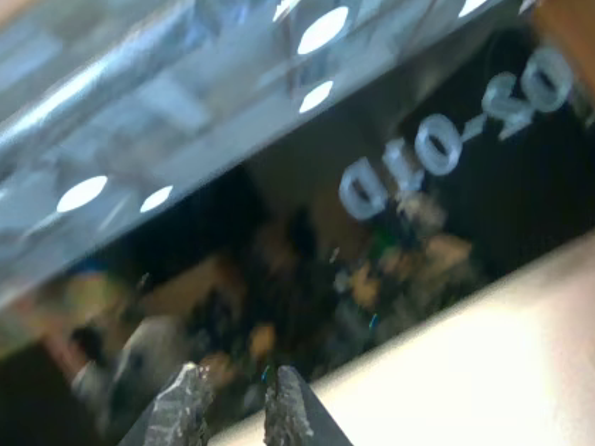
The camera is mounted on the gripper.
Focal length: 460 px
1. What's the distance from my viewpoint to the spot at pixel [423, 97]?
roughly 887 millimetres
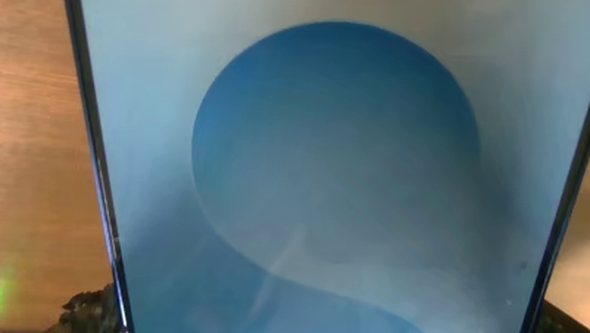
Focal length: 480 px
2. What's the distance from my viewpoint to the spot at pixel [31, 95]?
roughly 211 millimetres
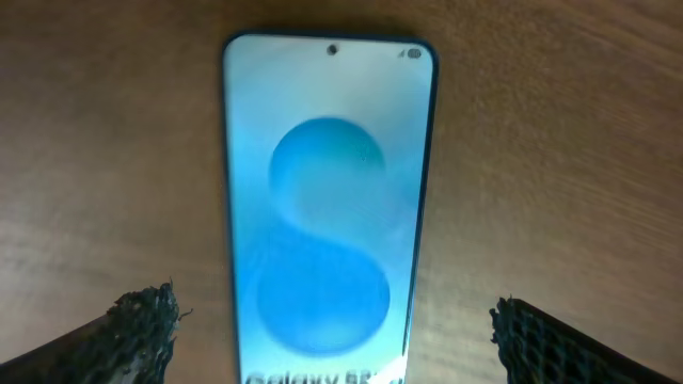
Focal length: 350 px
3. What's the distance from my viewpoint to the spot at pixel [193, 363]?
roughly 157 millimetres
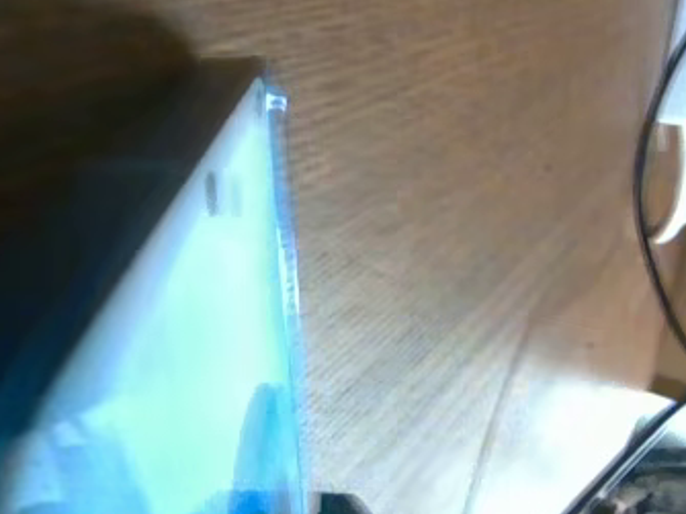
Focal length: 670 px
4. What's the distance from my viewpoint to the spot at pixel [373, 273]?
roughly 137 millimetres
